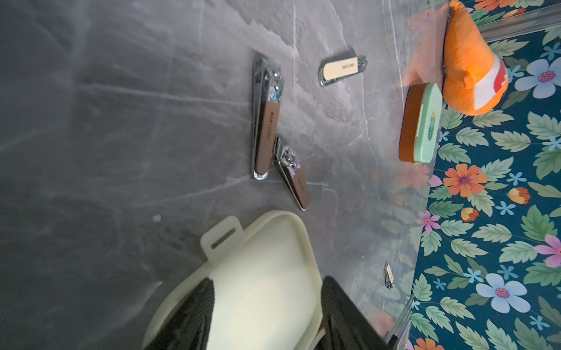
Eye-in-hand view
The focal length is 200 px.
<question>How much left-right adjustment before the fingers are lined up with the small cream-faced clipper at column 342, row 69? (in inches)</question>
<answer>right: 2.2 in</answer>
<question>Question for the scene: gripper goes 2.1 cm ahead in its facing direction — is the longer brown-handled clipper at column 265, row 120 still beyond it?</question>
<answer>yes</answer>
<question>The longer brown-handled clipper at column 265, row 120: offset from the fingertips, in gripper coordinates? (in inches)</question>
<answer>left: 0.1 in / up: 2.6 in / forward: 1.7 in</answer>
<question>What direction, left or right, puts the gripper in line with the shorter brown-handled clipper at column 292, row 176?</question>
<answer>right</answer>
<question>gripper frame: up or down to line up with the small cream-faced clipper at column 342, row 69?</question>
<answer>up</answer>
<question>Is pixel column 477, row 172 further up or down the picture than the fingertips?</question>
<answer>up</answer>
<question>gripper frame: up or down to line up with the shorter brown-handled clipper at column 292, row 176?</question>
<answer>up</answer>
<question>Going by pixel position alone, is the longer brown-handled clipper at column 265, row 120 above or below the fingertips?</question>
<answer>above</answer>
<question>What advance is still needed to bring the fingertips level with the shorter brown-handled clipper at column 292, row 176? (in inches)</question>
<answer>1.9 in</answer>
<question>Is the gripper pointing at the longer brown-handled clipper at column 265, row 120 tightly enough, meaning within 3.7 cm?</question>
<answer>no</answer>
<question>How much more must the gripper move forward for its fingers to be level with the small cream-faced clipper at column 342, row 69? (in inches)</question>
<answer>4.2 in</answer>
